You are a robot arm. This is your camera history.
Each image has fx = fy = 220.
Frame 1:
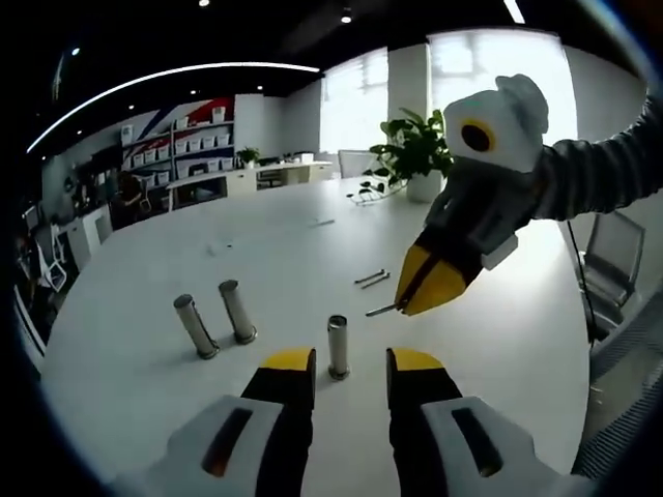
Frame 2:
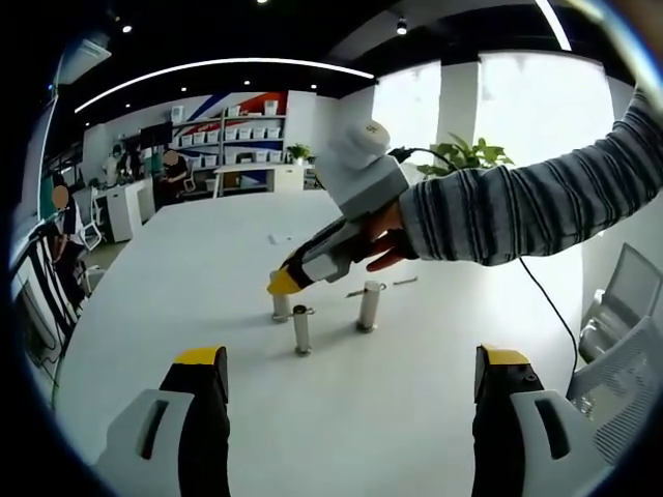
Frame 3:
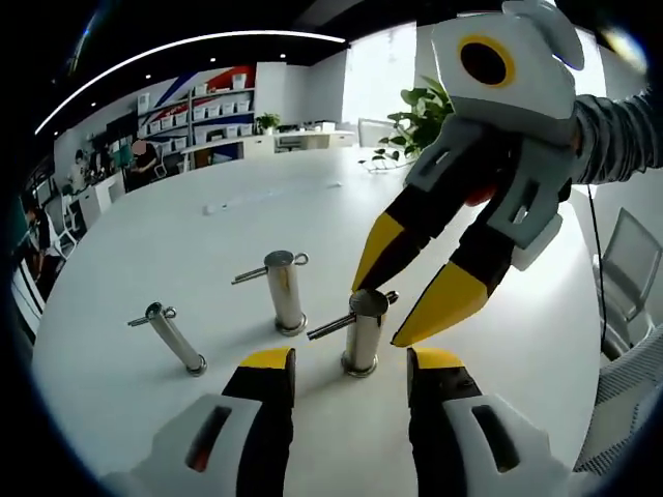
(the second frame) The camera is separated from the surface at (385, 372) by 0.7ft.
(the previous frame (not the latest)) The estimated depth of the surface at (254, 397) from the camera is 0.5ft.
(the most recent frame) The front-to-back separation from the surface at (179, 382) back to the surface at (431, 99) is 1.5ft.
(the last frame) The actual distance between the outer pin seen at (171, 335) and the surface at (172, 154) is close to 17.0ft.
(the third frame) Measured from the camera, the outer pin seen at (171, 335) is 0.3ft away.
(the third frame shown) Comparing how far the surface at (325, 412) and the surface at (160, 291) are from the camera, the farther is the surface at (160, 291).
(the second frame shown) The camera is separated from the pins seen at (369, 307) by 0.8ft.
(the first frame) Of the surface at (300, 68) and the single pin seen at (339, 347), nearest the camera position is the single pin seen at (339, 347).
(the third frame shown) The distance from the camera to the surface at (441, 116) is 1.8ft.
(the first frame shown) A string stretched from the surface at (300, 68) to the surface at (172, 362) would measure 15.1ft.
